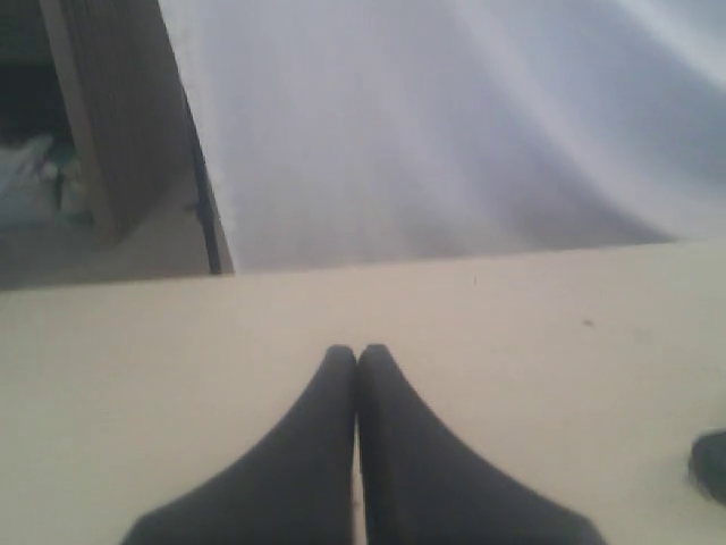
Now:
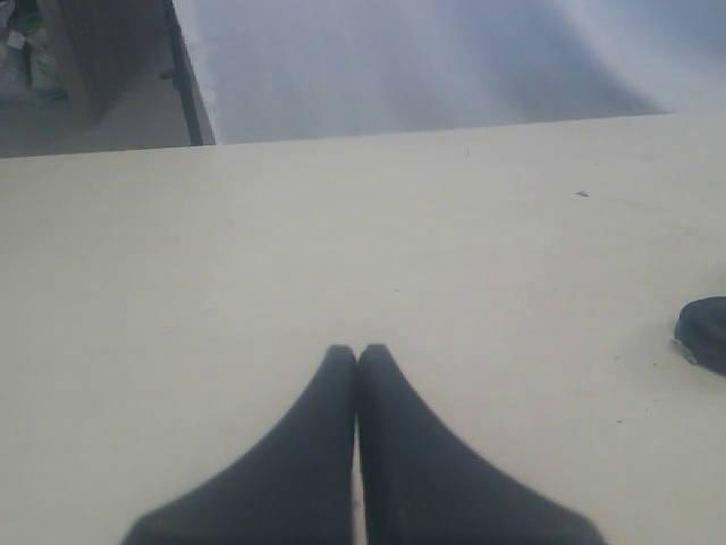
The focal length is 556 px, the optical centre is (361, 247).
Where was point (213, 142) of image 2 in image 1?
[232, 270]
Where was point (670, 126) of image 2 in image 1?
[668, 254]
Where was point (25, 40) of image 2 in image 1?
[58, 170]
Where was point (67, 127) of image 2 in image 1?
[90, 250]
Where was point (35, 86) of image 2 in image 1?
[63, 211]
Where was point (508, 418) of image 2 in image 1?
out of view
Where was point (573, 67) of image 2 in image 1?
[571, 195]
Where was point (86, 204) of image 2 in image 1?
[111, 336]
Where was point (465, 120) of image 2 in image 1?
[471, 244]
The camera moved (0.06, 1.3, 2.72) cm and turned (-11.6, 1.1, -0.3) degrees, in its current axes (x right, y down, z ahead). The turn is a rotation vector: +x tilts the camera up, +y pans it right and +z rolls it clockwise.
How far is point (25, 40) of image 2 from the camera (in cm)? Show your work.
Match in image 1: (58, 170)
Lens distortion: small
Corrected for the turn = (58, 170) rotated by (11.6, -1.1, 0.3) degrees = (29, 47)
Shift in y = 47 - 40 = 7 px, too small to triangulate
Depth by eye ≈ 264.9 cm
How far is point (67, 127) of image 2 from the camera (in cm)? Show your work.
Match in image 1: (90, 250)
Lens distortion: small
Corrected for the turn = (90, 250) rotated by (11.6, -1.1, 0.3) degrees = (71, 134)
Shift in y = 134 - 127 = 7 px, too small to triangulate
Depth by eye ≈ 247.2 cm
